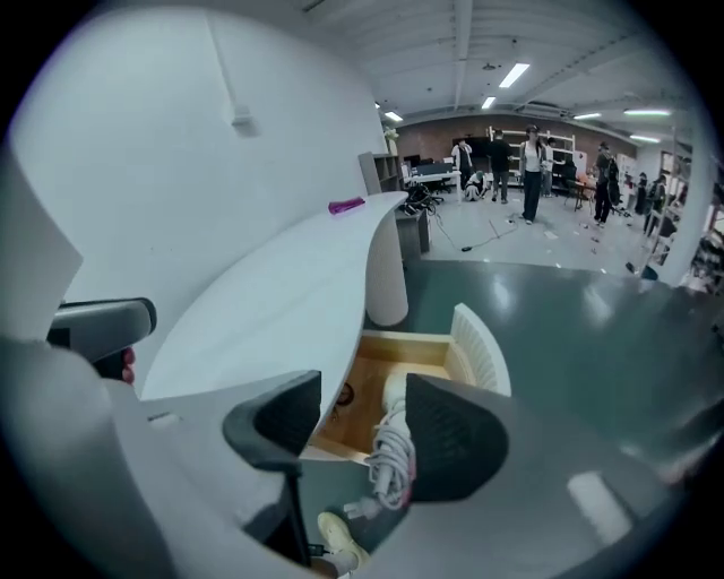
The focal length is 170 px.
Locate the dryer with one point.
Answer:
(393, 391)

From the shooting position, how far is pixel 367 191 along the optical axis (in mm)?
1485

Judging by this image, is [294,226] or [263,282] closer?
[263,282]

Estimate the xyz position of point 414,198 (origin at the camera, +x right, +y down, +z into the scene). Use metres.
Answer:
(0.532, -0.931, 1.591)

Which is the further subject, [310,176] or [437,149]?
[437,149]

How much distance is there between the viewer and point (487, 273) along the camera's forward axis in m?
1.327

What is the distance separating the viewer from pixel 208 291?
0.440 meters

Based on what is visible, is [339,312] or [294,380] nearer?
[294,380]

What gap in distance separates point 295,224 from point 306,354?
31.85 inches

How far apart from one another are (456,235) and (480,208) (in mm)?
1659

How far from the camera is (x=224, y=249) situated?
0.537 meters

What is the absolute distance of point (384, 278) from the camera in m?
0.873

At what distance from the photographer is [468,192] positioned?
368.5 cm

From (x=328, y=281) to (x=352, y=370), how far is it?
230mm

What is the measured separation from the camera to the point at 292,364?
0.557ft

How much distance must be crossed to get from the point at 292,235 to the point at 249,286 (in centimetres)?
33.0

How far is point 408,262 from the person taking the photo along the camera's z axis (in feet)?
5.503

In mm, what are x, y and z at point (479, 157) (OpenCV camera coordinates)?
(3257, -3680, 3507)
